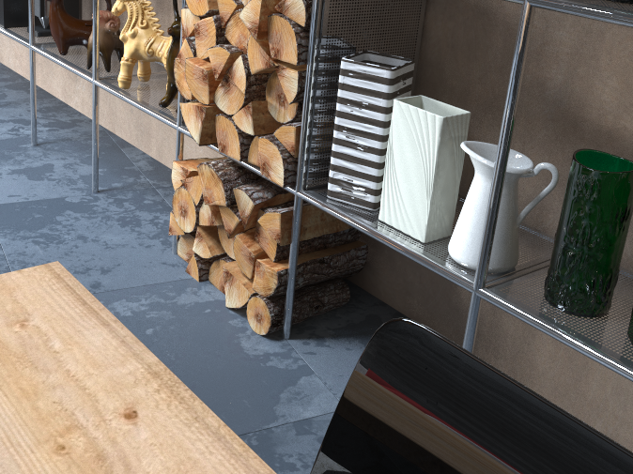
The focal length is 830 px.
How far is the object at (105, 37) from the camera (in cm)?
302.5
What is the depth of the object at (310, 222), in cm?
221.8
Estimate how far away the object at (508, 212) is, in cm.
171.9
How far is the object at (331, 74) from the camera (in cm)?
209.6
